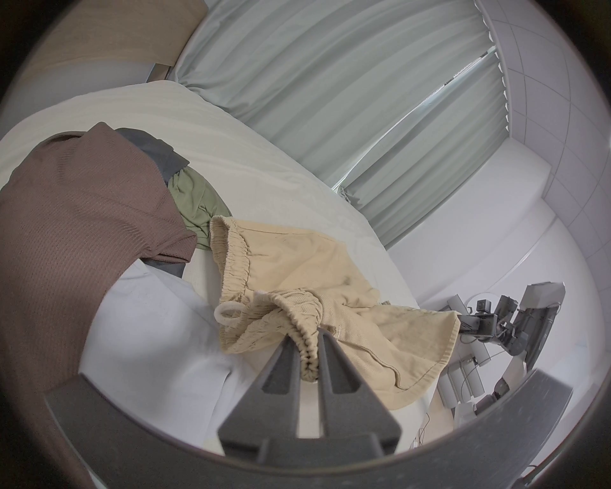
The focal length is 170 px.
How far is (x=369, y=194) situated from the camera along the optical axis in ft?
4.925

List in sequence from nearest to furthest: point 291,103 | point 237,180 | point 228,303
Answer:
point 228,303 < point 237,180 < point 291,103

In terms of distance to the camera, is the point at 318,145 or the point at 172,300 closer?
the point at 172,300

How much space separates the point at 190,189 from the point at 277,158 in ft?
2.299

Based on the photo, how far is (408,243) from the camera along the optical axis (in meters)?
2.033

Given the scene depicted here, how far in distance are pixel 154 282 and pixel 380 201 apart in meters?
1.824

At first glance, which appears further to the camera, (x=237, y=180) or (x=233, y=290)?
(x=237, y=180)

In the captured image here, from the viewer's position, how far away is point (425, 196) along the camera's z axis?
1.615m

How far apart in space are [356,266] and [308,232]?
9.86 inches

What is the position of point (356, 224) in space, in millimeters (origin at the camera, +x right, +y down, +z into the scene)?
(347, -136, 1079)

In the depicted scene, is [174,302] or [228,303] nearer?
[174,302]

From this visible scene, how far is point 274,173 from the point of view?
58.7 centimetres

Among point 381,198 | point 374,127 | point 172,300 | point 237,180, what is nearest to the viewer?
point 172,300

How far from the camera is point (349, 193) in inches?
57.57

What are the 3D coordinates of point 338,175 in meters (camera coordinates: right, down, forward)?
(0.280, -0.579, 1.309)

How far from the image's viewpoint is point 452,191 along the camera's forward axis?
64.26 inches

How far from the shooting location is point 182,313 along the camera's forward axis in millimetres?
113

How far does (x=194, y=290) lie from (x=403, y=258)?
2403 mm

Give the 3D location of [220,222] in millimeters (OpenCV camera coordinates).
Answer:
(-112, -29, 201)

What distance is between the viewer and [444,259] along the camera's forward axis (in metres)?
1.768

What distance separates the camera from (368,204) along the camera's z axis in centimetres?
161.8

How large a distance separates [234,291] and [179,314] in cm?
5.8

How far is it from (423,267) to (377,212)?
3.398ft
